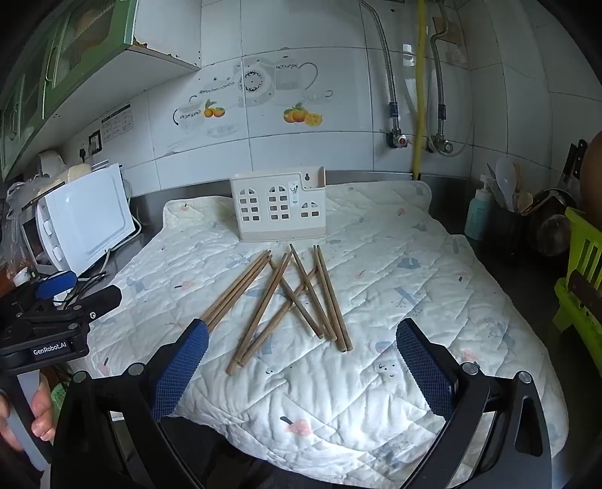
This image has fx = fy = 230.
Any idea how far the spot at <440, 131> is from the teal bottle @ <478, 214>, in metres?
Straight line: 0.240 meters.
